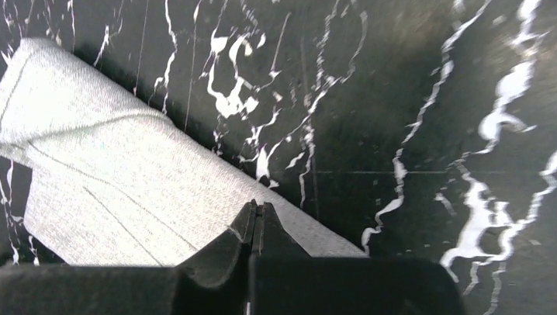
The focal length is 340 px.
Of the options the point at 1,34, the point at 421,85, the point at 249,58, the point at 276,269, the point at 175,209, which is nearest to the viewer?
the point at 276,269

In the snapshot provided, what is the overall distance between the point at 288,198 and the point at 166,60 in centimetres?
10.1

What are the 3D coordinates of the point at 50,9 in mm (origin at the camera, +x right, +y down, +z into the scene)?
(-145, -94, 213)

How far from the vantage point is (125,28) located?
0.192 metres

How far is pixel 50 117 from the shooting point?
193 millimetres

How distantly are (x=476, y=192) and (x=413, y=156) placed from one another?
0.093ft

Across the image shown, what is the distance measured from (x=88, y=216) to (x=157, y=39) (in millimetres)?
134

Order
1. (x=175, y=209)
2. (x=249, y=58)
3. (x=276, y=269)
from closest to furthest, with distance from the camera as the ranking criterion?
(x=276, y=269), (x=249, y=58), (x=175, y=209)

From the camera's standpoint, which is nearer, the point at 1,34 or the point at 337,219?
the point at 337,219

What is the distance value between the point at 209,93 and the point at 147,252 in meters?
0.115

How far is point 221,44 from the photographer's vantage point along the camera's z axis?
0.553 ft

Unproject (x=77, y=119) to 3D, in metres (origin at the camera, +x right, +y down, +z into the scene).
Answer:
(-0.114, -0.021, 0.189)

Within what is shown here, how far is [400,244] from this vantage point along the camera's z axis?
15.5 centimetres

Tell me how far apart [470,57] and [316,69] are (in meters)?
0.060

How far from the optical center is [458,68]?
129 mm

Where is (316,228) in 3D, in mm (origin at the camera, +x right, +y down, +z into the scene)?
(18, 35, 163)

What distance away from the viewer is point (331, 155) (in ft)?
0.521

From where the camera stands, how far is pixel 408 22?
0.132m

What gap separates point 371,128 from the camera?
0.486ft

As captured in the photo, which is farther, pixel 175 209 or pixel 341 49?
pixel 175 209

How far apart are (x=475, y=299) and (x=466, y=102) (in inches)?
3.45

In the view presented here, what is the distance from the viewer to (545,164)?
0.125m

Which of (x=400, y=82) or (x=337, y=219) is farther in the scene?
(x=337, y=219)
